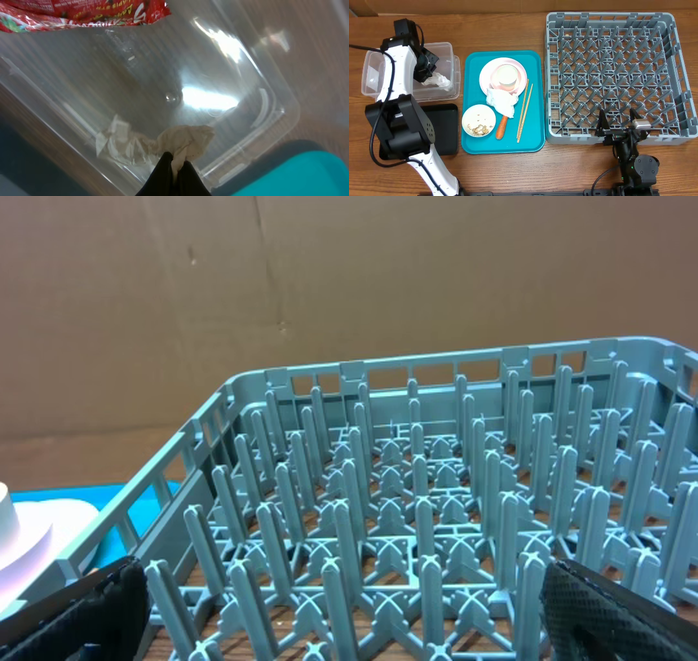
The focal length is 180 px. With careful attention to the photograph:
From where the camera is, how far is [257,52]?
0.17 meters

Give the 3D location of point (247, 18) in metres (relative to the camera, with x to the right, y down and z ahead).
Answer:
(0.065, -0.072, 0.158)

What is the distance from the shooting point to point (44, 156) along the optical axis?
0.17 meters

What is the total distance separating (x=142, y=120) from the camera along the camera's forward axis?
0.17 metres

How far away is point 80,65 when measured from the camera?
0.16m

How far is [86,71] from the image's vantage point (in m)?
0.16

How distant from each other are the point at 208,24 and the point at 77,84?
130 mm

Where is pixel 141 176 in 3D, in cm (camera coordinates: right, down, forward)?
(-3.5, 8.1, 18.5)

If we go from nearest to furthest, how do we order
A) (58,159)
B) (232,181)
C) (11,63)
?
(11,63)
(58,159)
(232,181)

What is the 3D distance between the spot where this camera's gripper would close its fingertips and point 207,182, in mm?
122

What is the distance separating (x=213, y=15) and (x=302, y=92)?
4.79 inches

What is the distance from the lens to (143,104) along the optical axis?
169 mm

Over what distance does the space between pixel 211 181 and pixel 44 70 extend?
0.20 meters

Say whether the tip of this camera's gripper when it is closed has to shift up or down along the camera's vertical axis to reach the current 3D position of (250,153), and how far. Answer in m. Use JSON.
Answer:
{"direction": "down", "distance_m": 0.027}

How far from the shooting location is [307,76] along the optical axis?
0.585 feet

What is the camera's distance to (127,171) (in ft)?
0.60

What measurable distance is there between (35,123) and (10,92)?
1.34 inches

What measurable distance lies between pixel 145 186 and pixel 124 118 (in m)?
0.12

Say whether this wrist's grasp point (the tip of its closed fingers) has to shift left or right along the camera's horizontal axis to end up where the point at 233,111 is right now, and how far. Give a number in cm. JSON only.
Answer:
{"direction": "right", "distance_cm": 6.0}

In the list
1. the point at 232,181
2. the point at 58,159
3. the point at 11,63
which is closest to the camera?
the point at 11,63

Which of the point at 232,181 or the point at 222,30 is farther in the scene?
the point at 232,181

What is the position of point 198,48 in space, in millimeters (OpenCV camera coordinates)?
(21, -46, 162)

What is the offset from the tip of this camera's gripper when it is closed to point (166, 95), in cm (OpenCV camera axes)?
(-0.8, -3.7, 7.4)

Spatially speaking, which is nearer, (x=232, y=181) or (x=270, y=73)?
(x=270, y=73)

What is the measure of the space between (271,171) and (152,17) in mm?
203

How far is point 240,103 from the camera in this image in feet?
0.58
